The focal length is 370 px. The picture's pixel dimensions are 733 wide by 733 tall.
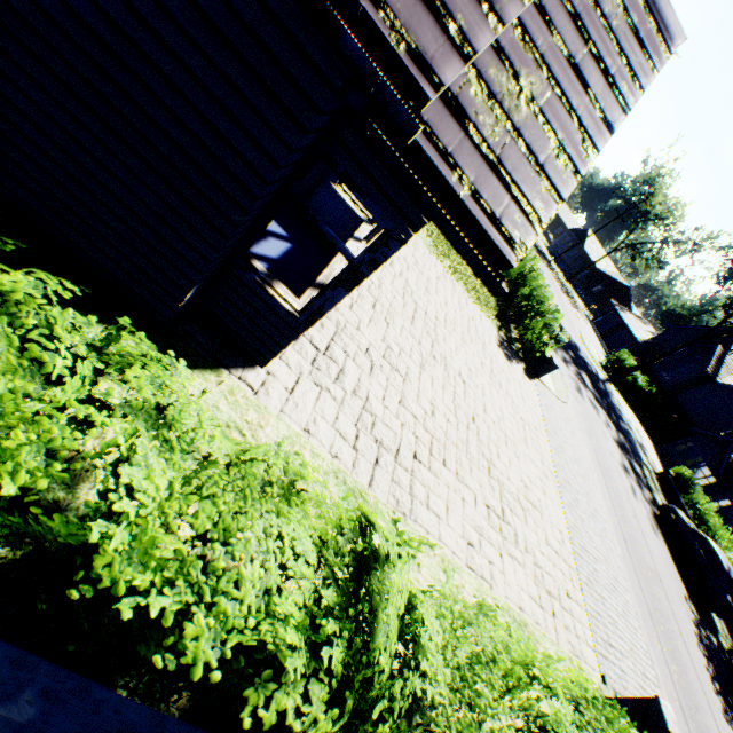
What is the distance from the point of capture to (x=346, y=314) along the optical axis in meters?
7.04

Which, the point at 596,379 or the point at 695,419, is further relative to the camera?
the point at 695,419

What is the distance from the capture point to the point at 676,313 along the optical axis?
66938 millimetres

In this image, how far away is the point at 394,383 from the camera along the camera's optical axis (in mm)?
7062

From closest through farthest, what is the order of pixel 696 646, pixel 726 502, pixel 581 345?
pixel 696 646 < pixel 581 345 < pixel 726 502

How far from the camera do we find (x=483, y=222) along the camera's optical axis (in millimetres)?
2734

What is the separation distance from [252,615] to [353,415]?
3972 mm

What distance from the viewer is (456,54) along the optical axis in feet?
7.33

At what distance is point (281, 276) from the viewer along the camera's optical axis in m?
6.15

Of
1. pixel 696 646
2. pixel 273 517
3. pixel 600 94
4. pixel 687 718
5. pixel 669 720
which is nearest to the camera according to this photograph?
pixel 273 517

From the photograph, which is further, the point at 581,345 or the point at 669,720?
the point at 581,345

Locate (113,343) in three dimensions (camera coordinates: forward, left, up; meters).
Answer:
(2.11, 1.45, 0.13)

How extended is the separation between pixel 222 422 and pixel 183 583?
264 cm

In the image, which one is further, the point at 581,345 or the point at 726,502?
the point at 726,502

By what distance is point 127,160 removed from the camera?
3061mm

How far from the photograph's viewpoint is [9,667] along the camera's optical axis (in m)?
1.76

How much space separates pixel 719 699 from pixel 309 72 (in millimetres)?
19352

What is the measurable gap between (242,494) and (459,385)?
25.5ft

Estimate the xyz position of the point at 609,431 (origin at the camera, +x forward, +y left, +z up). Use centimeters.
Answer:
(2095, -1391, -370)

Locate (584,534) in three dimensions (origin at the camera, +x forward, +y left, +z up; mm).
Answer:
(10180, -6060, -4660)

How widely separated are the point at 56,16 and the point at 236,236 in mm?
1784

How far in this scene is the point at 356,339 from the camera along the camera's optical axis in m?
6.86

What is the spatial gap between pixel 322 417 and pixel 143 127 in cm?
369
